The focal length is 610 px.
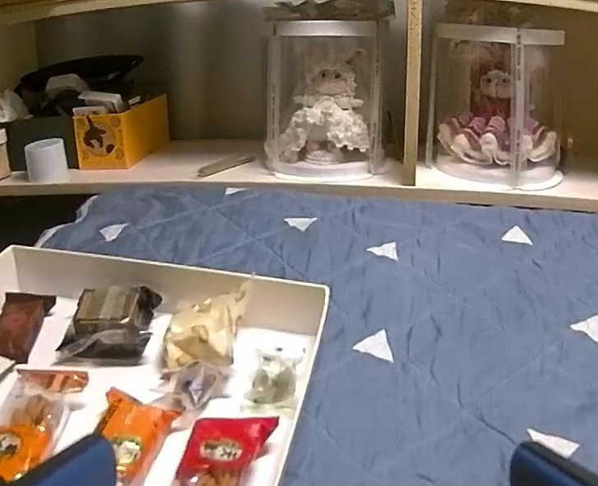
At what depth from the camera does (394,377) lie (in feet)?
1.581

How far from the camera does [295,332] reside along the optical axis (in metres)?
0.531

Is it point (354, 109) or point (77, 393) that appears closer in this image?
point (77, 393)

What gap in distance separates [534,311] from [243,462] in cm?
32.7

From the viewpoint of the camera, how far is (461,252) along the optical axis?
648 millimetres

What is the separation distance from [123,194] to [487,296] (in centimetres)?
50.0

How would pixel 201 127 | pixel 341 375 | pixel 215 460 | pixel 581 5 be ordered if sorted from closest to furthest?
pixel 215 460 < pixel 341 375 < pixel 581 5 < pixel 201 127

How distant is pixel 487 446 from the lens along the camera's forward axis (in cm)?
41.3

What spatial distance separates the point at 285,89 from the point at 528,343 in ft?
1.572

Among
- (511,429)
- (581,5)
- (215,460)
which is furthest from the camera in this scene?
(581,5)

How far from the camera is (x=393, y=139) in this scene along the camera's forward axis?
870 millimetres

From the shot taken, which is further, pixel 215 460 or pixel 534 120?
pixel 534 120

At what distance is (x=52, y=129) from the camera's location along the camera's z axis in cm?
92.1

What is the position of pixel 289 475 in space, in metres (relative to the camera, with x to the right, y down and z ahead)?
(-0.007, 0.153, 0.389)

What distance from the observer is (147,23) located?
106.7 cm

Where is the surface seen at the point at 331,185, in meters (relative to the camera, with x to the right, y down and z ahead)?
(0.043, -0.076, 0.809)

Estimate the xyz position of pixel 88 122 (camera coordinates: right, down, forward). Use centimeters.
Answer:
(-32.4, -19.1, 90.8)

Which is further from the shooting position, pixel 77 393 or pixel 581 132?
pixel 581 132

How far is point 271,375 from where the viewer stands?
0.456 metres

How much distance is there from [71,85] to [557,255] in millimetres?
785

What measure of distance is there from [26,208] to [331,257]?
0.573 meters

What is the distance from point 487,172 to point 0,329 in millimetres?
623

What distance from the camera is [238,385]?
1.528 ft
